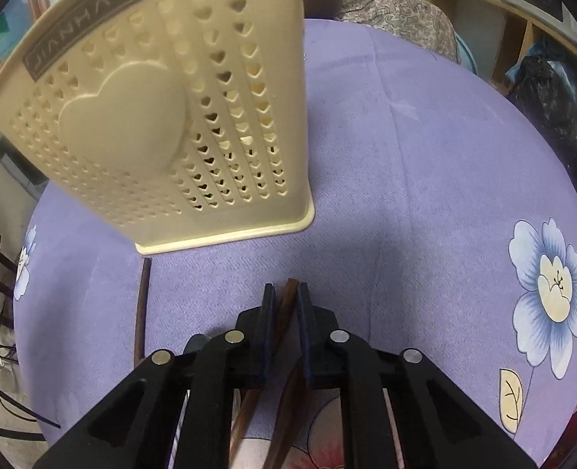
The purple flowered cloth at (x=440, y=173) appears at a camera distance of 156 mm.
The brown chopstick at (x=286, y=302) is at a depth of 126 mm.
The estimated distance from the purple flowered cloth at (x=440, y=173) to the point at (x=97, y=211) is 238 mm.
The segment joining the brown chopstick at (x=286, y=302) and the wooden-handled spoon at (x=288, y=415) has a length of 64 mm.
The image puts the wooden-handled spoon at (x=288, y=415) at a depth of 99 mm.
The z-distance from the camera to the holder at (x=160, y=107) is 61 mm.
